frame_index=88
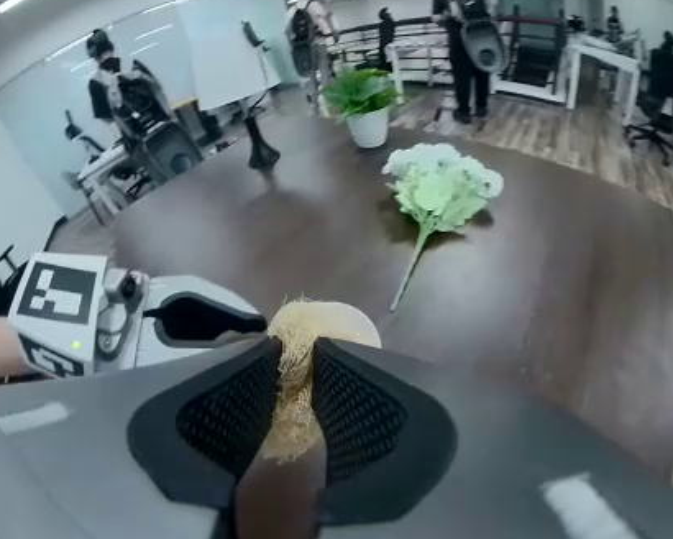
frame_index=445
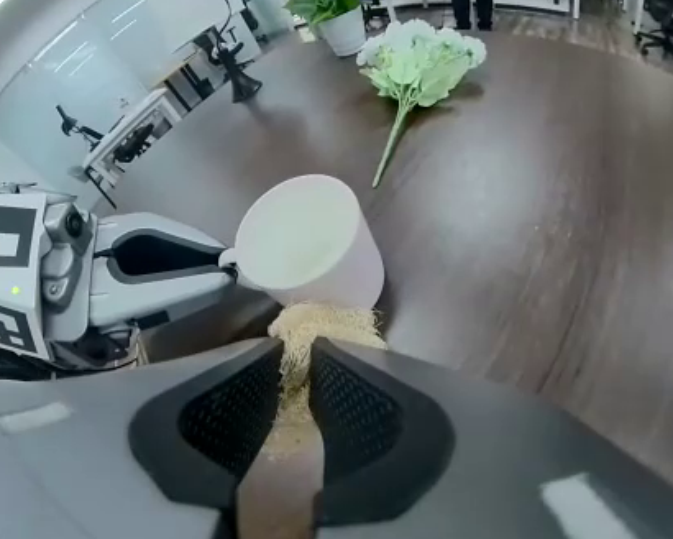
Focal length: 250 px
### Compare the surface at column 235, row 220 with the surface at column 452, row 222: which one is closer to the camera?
The surface at column 452, row 222

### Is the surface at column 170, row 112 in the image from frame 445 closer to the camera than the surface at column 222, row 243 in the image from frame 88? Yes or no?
No

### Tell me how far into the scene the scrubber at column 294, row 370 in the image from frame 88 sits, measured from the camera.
~118 mm

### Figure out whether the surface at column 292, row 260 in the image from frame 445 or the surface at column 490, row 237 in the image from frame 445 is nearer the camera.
The surface at column 292, row 260 in the image from frame 445

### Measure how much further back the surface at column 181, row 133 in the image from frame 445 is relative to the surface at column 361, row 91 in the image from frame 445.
~225 mm

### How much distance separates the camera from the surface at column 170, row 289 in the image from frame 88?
~199 mm

